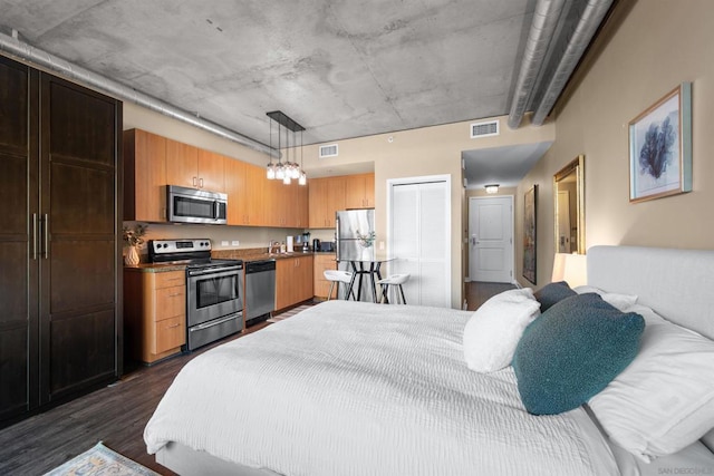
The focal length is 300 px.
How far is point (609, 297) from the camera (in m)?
1.42
